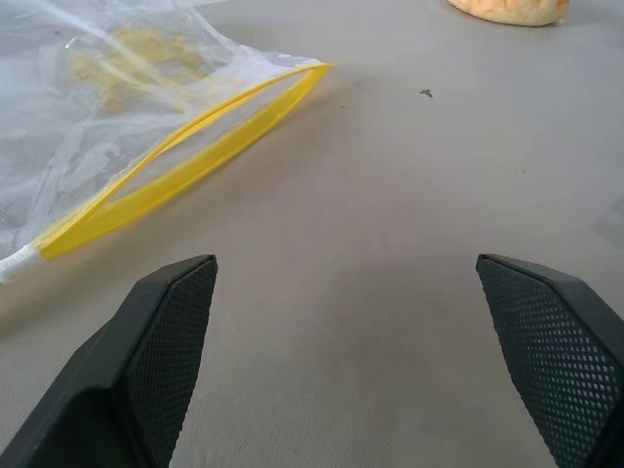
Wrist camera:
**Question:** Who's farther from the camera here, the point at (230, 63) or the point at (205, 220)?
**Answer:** the point at (230, 63)

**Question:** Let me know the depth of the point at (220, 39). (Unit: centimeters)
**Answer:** 23.3 cm

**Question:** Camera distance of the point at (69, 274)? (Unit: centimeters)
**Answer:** 12.5 cm

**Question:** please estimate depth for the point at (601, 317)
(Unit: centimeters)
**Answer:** 6.6 cm

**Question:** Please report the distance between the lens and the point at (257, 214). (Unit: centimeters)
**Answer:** 15.0 cm

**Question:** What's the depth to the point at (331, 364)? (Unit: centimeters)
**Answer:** 11.1 cm

